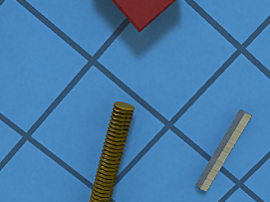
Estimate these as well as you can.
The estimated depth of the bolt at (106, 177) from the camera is twenty-one centimetres.
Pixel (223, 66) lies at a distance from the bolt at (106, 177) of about seven centimetres.
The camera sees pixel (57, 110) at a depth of twenty-two centimetres.
